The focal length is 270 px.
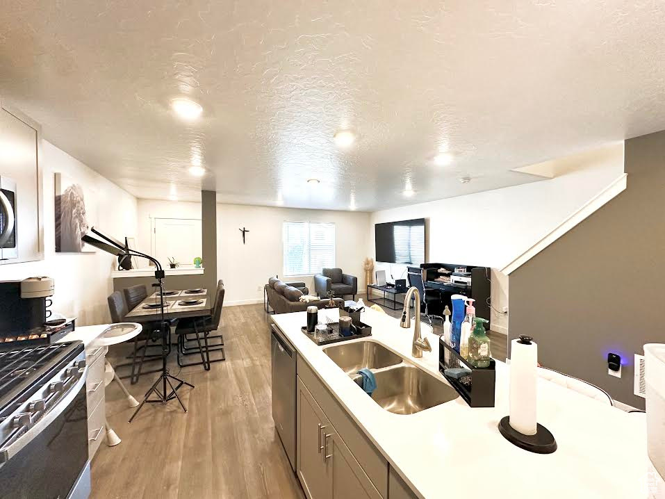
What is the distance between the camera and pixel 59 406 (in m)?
1.26

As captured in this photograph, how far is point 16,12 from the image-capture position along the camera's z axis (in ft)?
3.37

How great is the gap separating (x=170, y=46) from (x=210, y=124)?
2.75 feet

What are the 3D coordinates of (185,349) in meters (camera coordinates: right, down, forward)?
(-2.07, 1.41, 3.84)

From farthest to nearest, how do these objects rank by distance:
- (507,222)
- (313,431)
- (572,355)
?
(507,222) > (572,355) > (313,431)

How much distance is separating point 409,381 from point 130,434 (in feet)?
7.40

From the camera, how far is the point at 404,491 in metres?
0.80

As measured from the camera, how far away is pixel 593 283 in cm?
244

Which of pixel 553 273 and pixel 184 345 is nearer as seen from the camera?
pixel 553 273

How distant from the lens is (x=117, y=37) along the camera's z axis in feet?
3.81

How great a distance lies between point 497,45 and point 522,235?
3870mm

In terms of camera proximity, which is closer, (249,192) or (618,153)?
(618,153)

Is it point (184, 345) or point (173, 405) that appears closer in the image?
point (173, 405)

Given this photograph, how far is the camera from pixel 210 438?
216 cm

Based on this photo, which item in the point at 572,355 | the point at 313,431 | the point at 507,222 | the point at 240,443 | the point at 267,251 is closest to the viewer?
the point at 313,431

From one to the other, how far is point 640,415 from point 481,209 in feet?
14.2

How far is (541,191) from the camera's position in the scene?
4.02 meters

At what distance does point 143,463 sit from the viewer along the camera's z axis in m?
1.90

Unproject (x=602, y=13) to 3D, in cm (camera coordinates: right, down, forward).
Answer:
(103, -90, 104)

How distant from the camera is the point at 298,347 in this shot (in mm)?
1713

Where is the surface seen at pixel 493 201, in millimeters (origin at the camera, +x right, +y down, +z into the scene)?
(2778, -833, 4721)

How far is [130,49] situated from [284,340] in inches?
71.7

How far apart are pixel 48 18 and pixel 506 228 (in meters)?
5.31
